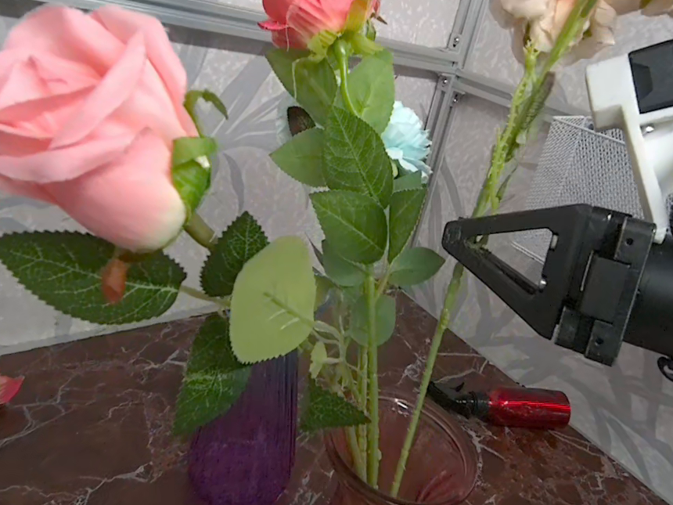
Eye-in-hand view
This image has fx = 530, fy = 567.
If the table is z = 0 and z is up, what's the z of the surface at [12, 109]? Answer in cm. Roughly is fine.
40 centimetres.

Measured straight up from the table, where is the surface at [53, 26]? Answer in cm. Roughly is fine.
42 centimetres.

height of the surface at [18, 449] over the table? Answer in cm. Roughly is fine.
0 centimetres.

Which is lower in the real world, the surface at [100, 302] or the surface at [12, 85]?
The surface at [100, 302].

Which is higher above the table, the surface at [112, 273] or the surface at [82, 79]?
The surface at [82, 79].

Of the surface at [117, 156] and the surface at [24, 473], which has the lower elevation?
The surface at [24, 473].

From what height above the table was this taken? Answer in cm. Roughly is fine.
44 centimetres.

